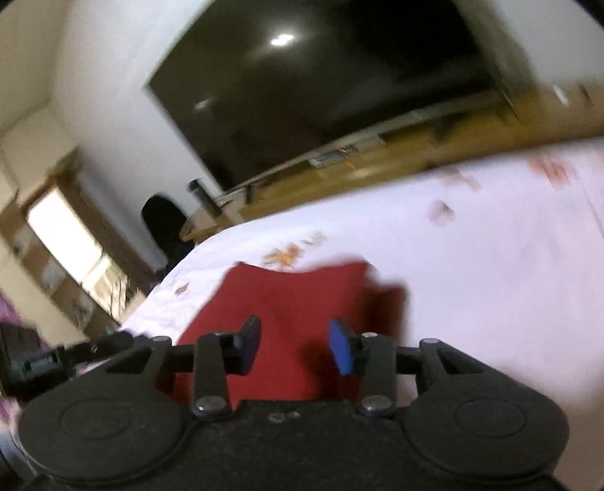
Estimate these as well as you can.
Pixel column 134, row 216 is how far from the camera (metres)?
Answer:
2.428
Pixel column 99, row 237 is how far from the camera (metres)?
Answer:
2.377
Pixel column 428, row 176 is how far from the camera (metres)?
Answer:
0.363
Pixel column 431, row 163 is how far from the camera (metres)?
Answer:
0.610
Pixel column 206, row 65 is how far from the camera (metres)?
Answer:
0.810
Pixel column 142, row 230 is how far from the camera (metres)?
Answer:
2.580
